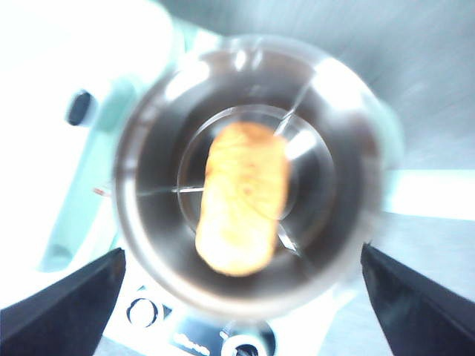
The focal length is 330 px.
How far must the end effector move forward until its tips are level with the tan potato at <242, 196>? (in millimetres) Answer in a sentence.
Projected onto the approach axis, the distance from the fingertips to the tan potato at <242, 196> comes to 72 millimetres.
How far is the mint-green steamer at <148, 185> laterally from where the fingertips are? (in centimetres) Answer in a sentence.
For the fingers to line up with the mint-green steamer at <148, 185>, the hand should shift 6.0 centimetres to the left.
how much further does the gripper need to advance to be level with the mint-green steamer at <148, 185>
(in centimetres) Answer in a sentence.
To be level with the mint-green steamer at <148, 185>, the gripper must still advance 8.6 centimetres.
